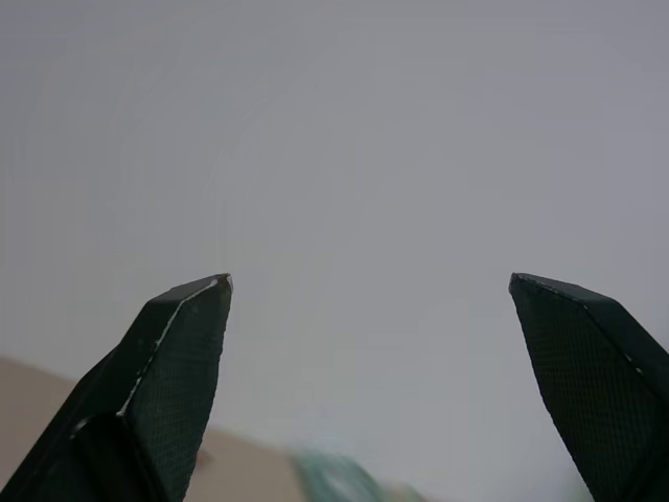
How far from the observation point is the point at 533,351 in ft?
0.312

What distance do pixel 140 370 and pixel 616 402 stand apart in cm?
7.4

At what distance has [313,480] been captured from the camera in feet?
1.898

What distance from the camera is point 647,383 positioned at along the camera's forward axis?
59mm

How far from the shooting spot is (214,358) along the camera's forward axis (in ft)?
0.295

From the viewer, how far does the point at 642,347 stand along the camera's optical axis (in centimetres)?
6.4

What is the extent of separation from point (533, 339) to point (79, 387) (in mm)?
90

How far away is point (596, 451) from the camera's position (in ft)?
0.231

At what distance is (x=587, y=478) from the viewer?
74 millimetres

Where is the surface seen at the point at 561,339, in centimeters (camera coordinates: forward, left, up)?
(8.1, -4.5, -1.7)

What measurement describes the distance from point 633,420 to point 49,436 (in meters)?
0.084

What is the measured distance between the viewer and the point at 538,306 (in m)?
0.091

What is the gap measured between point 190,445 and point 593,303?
7.8cm

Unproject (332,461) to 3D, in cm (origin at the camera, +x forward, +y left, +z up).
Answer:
(63.9, 0.4, -32.5)

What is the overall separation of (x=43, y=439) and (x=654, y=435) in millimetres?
86

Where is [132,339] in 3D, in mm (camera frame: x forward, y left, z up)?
(66, 33, -14)

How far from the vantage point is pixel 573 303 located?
0.076 metres
